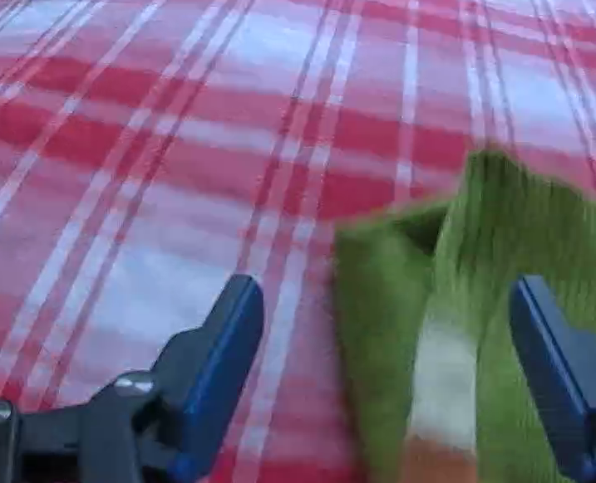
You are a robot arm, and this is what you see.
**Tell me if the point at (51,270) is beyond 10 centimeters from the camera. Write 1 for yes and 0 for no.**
1

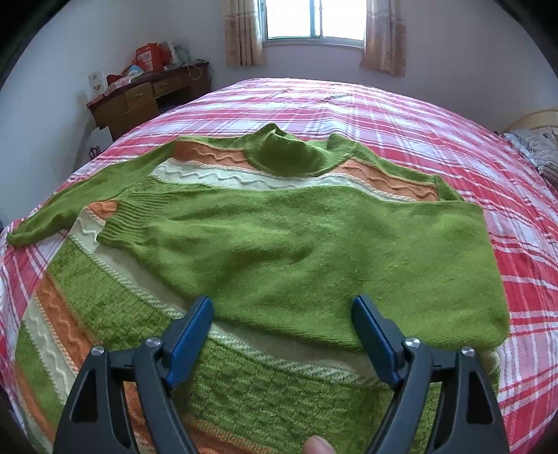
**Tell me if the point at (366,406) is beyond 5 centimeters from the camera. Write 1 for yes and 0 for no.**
1

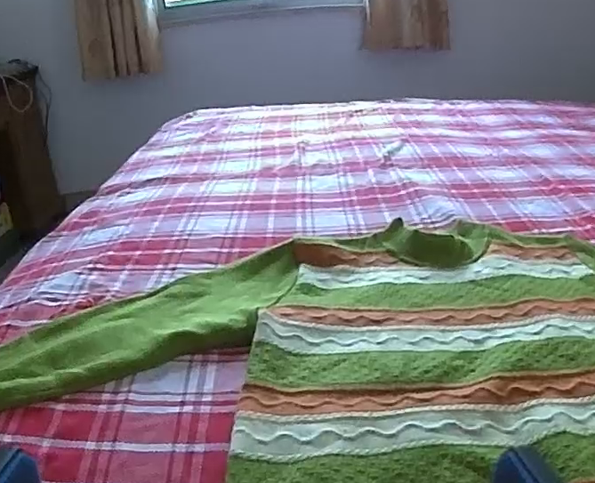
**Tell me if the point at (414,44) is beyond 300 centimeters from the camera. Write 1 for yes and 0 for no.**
0

